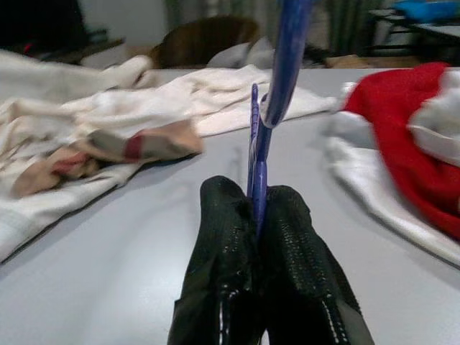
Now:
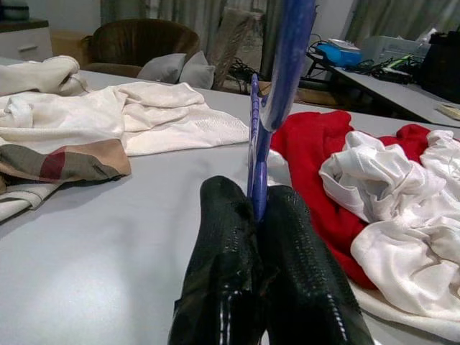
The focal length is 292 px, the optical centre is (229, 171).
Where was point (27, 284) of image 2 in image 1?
[121, 249]
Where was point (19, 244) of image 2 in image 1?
[112, 216]
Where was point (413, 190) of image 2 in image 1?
out of view
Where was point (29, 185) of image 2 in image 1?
[116, 166]
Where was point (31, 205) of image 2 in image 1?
[119, 182]
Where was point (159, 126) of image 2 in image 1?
[227, 107]
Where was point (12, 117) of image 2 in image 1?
[99, 109]
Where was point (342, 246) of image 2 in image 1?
[446, 204]
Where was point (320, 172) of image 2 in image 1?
[411, 126]
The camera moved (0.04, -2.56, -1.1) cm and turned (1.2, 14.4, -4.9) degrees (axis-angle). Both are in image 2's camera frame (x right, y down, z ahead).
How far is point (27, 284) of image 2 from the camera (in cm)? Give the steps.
Same point in image 1: (121, 249)
Lens distortion: small
Without the rotation = (121, 249) rotated by (-1.2, -14.4, 4.9) degrees = (18, 253)
Disparity in y = 253 − 284 = -31 px
Pixels from centre = 253 − 171 = 82 px
Depth = (focal length × move down − pixels from centre × move ahead) ÷ disparity = (292 × (-2.56) − 82 × (-1.1)) ÷ (-31) = (-747.52 − (-90.2)) ÷ (-31) = -657.32 ÷ (-31) = 21.2 cm
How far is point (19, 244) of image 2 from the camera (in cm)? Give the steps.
Same point in image 1: (112, 216)
Lens distortion: small
Without the rotation = (112, 216) rotated by (-1.2, -14.4, 4.9) degrees = (10, 214)
Disparity in y = 214 − 244 = -30 px
Pixels from centre = 214 − 171 = 43 px
Depth = (focal length × move down − pixels from centre × move ahead) ÷ disparity = (292 × (-2.56) − 43 × (-1.1)) ÷ (-30) = (-747.52 − (-47.3)) ÷ (-30) = -700.22 ÷ (-30) = 23.3 cm
